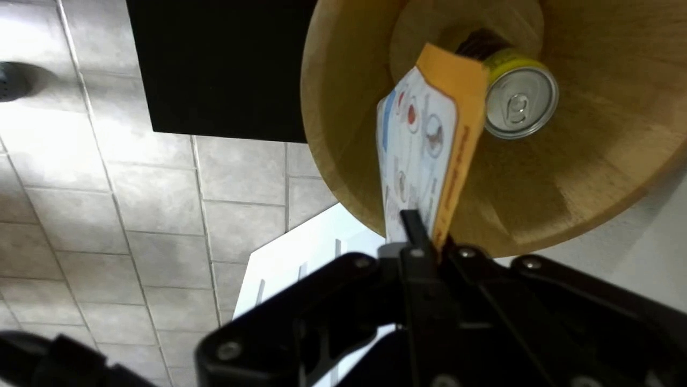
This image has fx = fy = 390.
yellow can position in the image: [520, 102]
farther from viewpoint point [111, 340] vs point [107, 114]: point [111, 340]
